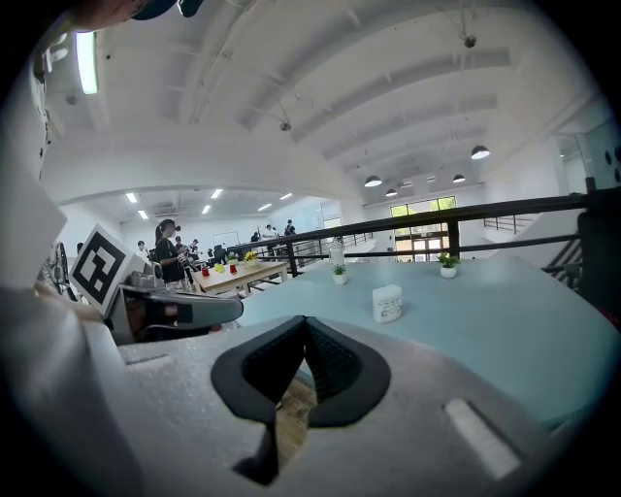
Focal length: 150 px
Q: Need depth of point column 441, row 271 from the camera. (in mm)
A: Roughly 457 millimetres.
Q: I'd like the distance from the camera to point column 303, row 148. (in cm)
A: Approximately 409.1 centimetres.
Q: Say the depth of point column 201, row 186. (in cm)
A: The depth is 244.1 centimetres.
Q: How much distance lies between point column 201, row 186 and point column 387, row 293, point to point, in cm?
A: Around 338.8 centimetres, point to point.
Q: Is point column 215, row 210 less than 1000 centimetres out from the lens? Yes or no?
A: Yes.
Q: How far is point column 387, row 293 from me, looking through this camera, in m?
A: 0.311 metres.
